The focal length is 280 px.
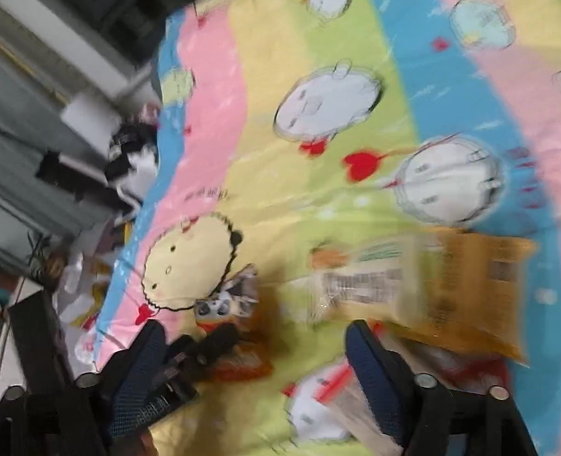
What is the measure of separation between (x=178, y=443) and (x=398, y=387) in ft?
0.784

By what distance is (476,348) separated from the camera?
0.121m

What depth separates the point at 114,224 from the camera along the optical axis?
1.340m

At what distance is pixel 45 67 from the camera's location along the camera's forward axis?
73.9 cm

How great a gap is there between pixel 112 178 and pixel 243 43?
41.8 cm

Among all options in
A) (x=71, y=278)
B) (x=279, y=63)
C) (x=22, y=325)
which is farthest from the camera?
(x=71, y=278)

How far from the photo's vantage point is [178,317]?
0.914 ft

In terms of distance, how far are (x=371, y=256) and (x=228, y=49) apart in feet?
1.422

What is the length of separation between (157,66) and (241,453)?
63.7 cm

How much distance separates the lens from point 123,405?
6.0 cm

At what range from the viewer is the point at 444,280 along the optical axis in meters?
0.149

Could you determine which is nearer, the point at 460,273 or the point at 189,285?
the point at 460,273

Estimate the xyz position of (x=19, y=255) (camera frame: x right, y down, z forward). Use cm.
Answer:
(-196.7, 16.8, 146.9)

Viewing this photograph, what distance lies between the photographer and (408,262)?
183 mm

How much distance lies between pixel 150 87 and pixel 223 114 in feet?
2.741

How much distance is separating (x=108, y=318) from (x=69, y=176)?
1.016 m

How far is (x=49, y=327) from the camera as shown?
109 mm

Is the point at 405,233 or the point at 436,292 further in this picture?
the point at 405,233

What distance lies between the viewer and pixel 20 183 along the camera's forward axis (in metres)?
1.298

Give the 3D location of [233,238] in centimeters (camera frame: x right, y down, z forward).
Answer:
(-5.1, 1.2, 30.6)

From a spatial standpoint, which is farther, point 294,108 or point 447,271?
point 294,108

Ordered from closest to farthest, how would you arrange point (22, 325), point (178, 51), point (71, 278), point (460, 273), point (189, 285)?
point (22, 325) < point (460, 273) < point (189, 285) < point (178, 51) < point (71, 278)

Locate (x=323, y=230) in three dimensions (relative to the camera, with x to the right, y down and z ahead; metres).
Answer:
(0.039, 0.002, 0.255)
